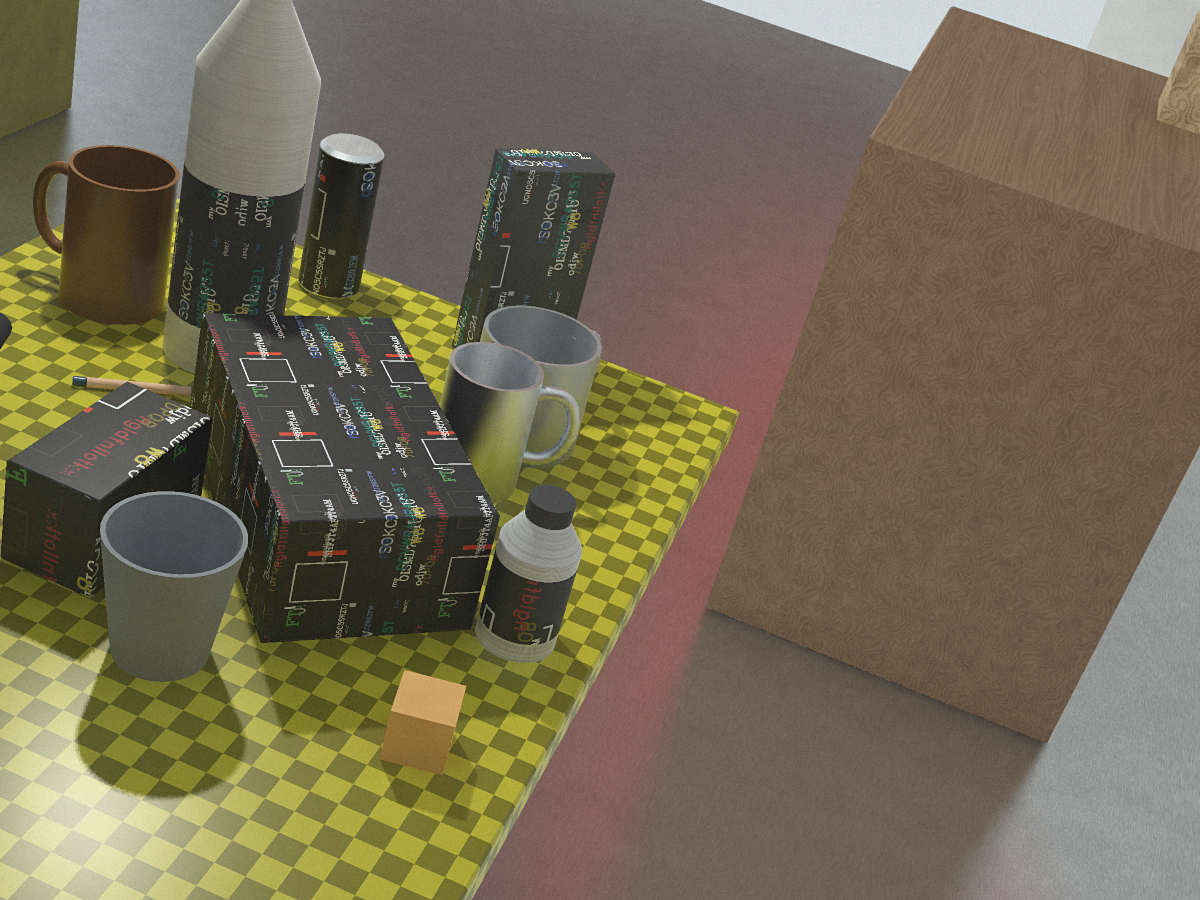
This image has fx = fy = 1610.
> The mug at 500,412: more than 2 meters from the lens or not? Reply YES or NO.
NO
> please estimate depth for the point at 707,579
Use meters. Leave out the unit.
2.55
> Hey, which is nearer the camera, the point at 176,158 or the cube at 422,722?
cube at 422,722
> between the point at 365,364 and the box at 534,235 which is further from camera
box at 534,235
